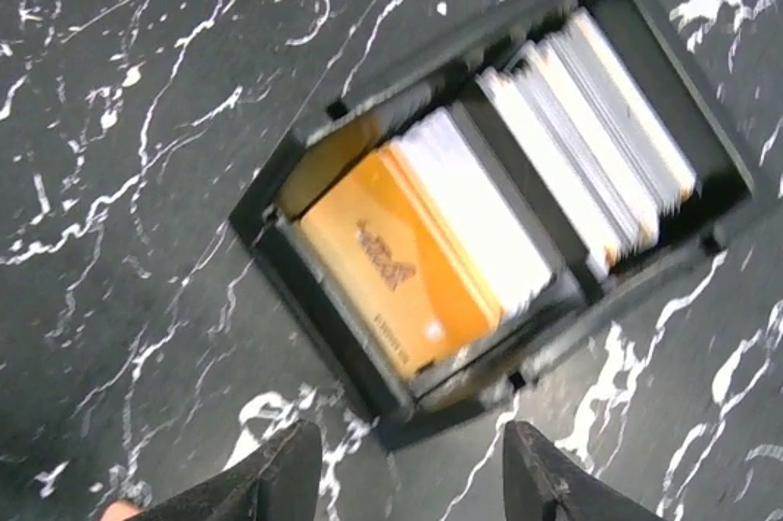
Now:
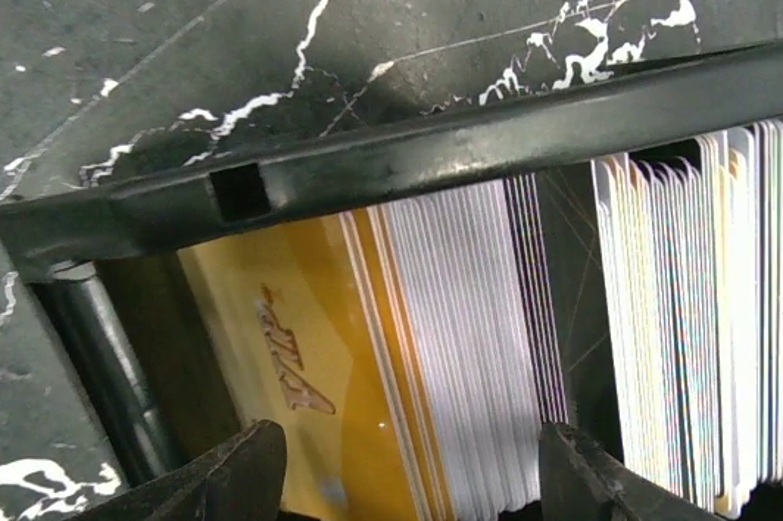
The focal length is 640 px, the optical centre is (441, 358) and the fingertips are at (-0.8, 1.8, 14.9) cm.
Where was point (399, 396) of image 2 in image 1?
[445, 242]
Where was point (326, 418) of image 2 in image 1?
[412, 281]
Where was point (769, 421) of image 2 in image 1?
[642, 173]
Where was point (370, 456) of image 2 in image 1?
[443, 287]
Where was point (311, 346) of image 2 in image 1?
[390, 238]
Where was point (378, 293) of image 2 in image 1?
[413, 190]
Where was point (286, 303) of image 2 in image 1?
[371, 223]
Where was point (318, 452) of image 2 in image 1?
[416, 308]
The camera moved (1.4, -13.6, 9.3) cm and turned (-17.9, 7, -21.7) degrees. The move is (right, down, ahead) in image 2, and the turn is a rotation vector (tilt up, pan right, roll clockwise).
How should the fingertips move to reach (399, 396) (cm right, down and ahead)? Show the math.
In image 1: (445, 242)
Lens distortion: small
Without the rotation = (445, 242) rotated by (17.9, -7, 21.7) degrees = (452, 15)
Disparity in y = 15 − 396 = -381 px
Pixels from centre = 15 − 358 = -343 px
Depth = (focal length × move down − pixels from centre × move ahead) ÷ disparity = (640 × (-13.6) − (-343) × 9.3) ÷ (-381) = (-8704 − (-3189.9)) ÷ (-381) = -5514.1 ÷ (-381) = 14.5 cm
Right of the camera = (x − centre x) × depth ÷ focal length = (399 − 441) × 14.5 ÷ 640 = -1.0 cm
Down from the camera = (y − centre y) × depth ÷ focal length = (396 − 358) × 14.5 ÷ 640 = 0.9 cm
Offset = (right, down, depth) − fingertips = (-1.0, 0.9, 14.5) − (-0.8, 1.8, 14.9) = (-0.2, -0.9, -0.4) cm
Between the fingers? yes
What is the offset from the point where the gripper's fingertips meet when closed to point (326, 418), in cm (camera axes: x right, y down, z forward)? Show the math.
In image 1: (412, 281)
Lens distortion: small
Without the rotation = (412, 281) rotated by (17.9, -7, 21.7) degrees = (402, 44)
Disparity in y = 44 − 418 = -374 px
Pixels from centre = 44 − 358 = -314 px
Depth = (focal length × move down − pixels from centre × move ahead) ÷ disparity = (640 × (-13.6) − (-314) × 9.3) ÷ (-374) = (-8704 − (-2920.2)) ÷ (-374) = -5783.8 ÷ (-374) = 15.5 cm
Right of the camera = (x − centre x) × depth ÷ focal length = (326 − 441) × 15.5 ÷ 640 = -2.8 cm
Down from the camera = (y − centre y) × depth ÷ focal length = (418 − 358) × 15.5 ÷ 640 = 1.5 cm
Offset = (right, down, depth) − fingertips = (-2.8, 1.5, 15.5) − (-0.8, 1.8, 14.9) = (-2.0, -0.3, 0.6) cm
Between the fingers? maybe
